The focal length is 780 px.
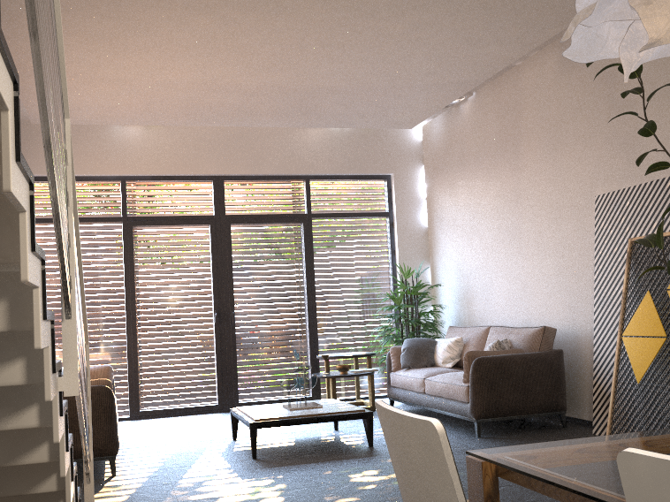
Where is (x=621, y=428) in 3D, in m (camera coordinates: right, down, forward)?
(2.16, 1.34, 5.88)

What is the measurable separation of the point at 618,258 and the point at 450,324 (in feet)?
11.7

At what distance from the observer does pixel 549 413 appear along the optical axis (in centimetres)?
689

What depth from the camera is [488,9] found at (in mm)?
6108

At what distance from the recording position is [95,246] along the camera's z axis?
9332mm

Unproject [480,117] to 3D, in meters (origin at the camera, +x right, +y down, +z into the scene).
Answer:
(1.63, -1.49, 8.81)

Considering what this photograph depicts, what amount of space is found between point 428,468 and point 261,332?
8284 mm

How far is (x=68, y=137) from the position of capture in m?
2.82

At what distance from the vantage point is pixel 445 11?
6.12 m

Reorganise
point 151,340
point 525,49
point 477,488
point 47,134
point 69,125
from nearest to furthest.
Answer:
point 47,134 < point 477,488 < point 69,125 < point 525,49 < point 151,340

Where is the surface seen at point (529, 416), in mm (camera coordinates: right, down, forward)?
(1708, 1453, 6837)

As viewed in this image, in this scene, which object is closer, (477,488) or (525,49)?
(477,488)

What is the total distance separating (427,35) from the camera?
663 centimetres

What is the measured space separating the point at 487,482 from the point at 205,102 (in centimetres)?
676

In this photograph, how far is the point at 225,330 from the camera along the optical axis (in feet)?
31.5

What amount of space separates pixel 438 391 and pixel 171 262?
3.88 metres

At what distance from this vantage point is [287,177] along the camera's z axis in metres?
9.98

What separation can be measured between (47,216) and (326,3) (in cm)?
495

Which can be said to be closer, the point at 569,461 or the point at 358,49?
the point at 569,461

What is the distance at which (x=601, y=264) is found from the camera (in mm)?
6604

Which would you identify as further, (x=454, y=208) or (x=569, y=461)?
(x=454, y=208)

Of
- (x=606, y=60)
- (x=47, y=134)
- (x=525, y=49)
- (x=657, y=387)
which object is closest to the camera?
(x=47, y=134)

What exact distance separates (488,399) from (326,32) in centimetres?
337
